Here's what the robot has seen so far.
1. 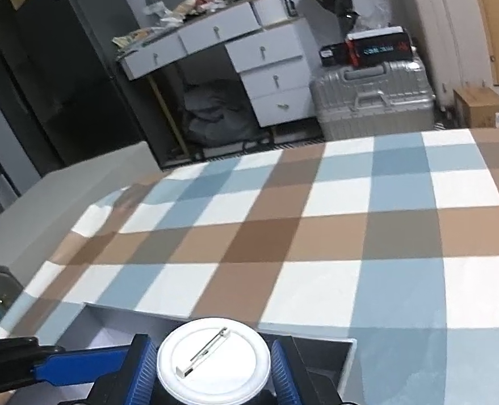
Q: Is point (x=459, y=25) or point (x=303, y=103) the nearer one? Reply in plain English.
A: Point (x=459, y=25), it seems.
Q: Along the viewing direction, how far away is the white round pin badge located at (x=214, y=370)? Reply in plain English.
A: That's 11.3 centimetres.
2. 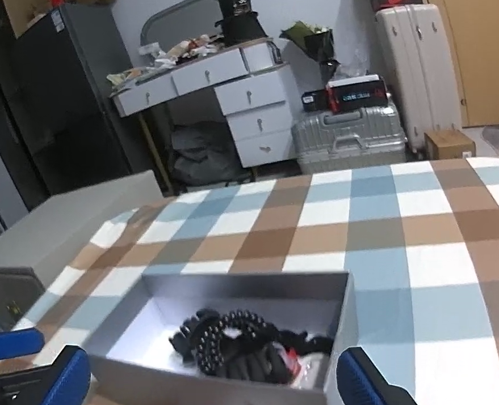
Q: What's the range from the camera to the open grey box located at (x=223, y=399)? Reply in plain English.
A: Close to 17.2 centimetres.
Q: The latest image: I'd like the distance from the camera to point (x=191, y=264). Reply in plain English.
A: Maybe 42.0 centimetres.
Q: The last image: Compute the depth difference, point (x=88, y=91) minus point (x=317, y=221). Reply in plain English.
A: Something like 143.1 centimetres.
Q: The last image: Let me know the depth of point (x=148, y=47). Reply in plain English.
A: Roughly 180.5 centimetres.
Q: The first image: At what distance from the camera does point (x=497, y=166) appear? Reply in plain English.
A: The camera is 29.4 centimetres from point (x=497, y=166).
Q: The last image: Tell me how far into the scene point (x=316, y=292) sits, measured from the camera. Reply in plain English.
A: Roughly 23.6 centimetres from the viewpoint.
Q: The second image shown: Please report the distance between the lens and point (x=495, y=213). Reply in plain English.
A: Looks like 32.9 centimetres.
